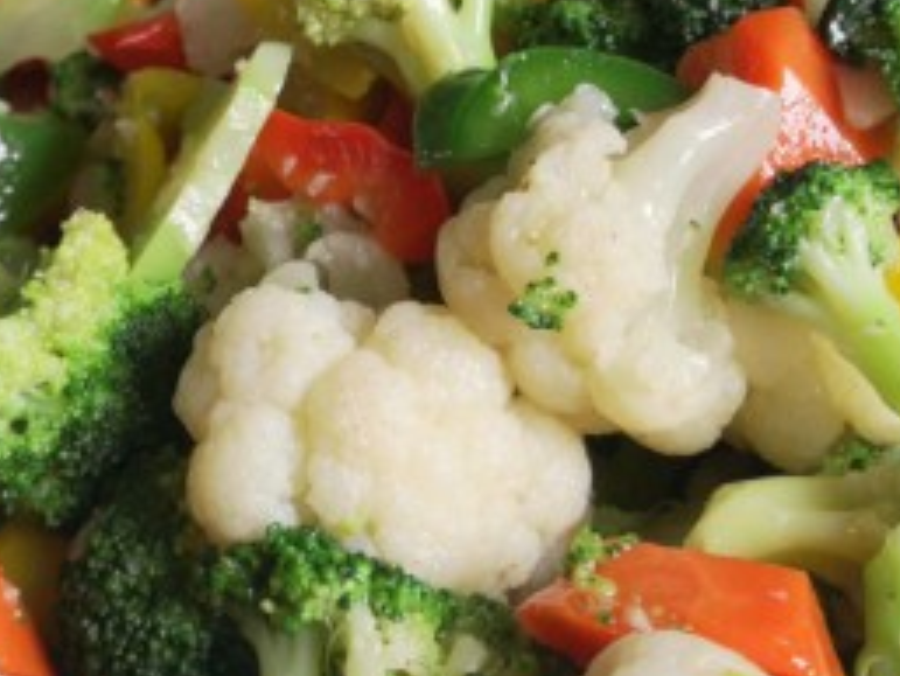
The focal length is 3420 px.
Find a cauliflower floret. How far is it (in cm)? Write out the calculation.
Position in the image: (376, 439)
Edges: (190, 362), (583, 520)
Size in the image = √((583 - 190)² + (520 - 362)²) = 424 px
Physical size ≈ 5.1 cm
Depth = focal length × physical size / size in the image = 3420 × 5.1 / 424 = 41.1 cm
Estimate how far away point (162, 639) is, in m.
0.41
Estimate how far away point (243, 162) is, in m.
0.45
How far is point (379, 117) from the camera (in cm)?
46.3
